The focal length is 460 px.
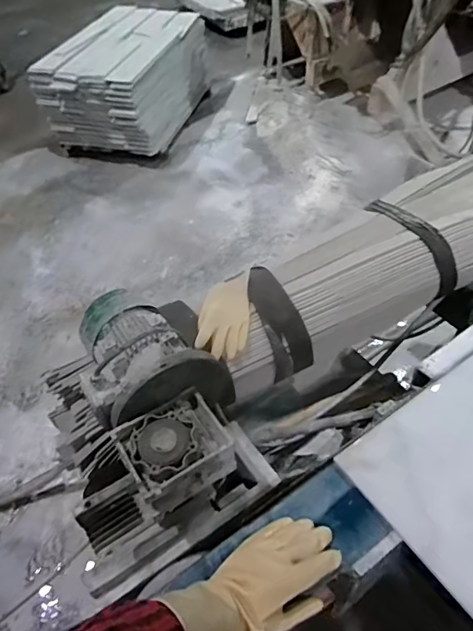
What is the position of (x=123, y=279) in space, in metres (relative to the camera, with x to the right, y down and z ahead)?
(-0.496, -0.159, 2.005)

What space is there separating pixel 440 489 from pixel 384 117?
2479 mm

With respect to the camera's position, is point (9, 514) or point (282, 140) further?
point (282, 140)

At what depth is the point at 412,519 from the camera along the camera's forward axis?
632 millimetres

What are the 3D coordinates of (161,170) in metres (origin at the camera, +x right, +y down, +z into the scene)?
(-0.421, -0.817, 2.575)

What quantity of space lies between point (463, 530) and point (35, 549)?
1.170m

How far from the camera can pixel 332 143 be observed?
2.568m

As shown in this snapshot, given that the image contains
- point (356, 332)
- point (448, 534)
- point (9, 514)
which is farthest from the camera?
point (9, 514)

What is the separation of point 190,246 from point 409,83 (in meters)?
1.492

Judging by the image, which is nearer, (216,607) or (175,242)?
(216,607)

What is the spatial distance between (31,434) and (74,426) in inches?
27.42

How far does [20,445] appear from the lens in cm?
149.0

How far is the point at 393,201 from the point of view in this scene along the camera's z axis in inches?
45.48

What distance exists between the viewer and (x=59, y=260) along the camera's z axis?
2147 millimetres

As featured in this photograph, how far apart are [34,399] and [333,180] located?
1700 millimetres

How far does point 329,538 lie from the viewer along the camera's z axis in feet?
2.009

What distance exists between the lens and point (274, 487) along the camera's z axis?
705mm

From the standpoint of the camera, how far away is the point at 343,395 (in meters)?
1.046

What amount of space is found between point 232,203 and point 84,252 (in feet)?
2.542

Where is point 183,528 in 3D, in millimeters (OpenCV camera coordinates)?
(-78, 313, 674)

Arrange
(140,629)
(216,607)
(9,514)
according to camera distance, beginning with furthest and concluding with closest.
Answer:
(9,514)
(216,607)
(140,629)

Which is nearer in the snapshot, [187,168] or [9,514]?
[9,514]

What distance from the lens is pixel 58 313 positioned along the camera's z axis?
1915 millimetres
